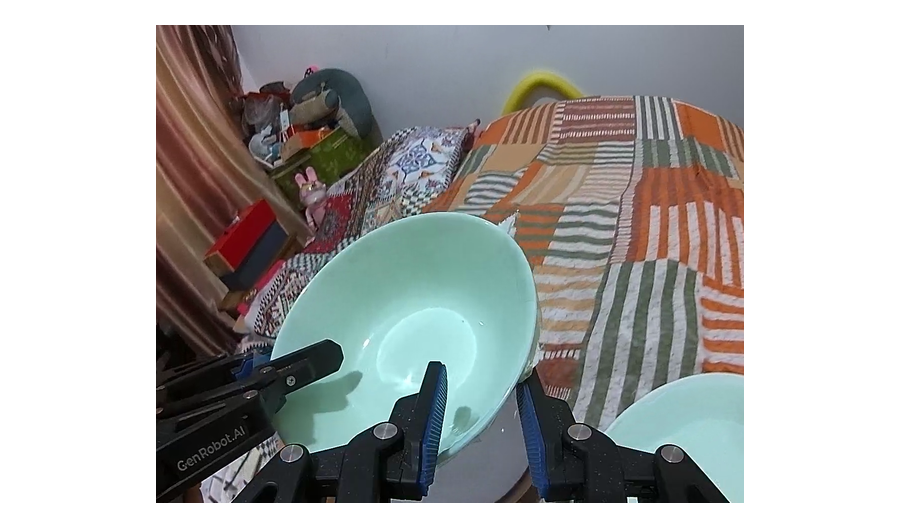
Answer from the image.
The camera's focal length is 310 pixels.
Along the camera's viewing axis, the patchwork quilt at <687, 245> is 24.5 centimeters out.
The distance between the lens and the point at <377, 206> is 78.5 centimeters.
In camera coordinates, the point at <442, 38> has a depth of 120.8 centimeters.
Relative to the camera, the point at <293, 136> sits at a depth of 124.2 centimeters.
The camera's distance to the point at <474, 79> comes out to 133.0 centimeters.
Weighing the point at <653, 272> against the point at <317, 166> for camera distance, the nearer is the point at <653, 272>.
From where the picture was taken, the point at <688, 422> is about 14.8 centimeters away.
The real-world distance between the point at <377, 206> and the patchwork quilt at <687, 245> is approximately 69.9 centimeters.
